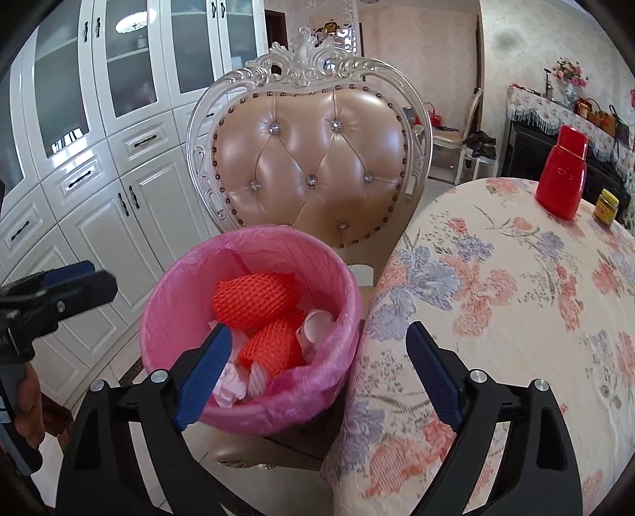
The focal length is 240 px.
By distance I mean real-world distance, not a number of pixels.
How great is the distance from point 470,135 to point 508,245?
2.548 metres

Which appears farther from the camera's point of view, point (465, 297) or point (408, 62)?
point (408, 62)

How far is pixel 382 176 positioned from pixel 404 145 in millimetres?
88

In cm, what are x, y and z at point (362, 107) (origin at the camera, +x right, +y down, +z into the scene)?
(8.9, -31.6, 42.4)

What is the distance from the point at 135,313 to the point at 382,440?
4.718ft

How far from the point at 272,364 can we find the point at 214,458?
0.375 m

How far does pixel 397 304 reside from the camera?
0.848 feet

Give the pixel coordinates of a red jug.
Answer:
(562, 175)

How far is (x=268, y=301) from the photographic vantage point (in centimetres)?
30.7

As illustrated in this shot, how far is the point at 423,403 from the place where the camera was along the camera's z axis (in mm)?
173

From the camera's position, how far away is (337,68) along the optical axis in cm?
40.5

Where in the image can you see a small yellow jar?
[605, 206]

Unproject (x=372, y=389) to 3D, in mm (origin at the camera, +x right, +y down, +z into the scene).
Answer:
(47, 111, 190)

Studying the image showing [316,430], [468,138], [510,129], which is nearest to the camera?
[316,430]

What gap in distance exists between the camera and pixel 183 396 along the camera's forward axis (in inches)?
2.46

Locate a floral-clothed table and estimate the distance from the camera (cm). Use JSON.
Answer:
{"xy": [516, 298], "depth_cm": 24.0}

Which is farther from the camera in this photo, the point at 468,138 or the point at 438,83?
the point at 438,83

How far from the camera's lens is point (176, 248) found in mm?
1234

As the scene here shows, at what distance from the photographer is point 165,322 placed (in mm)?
246

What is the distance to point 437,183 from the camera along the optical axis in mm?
2256

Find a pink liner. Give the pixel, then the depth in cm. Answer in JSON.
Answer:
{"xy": [171, 302], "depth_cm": 26.6}
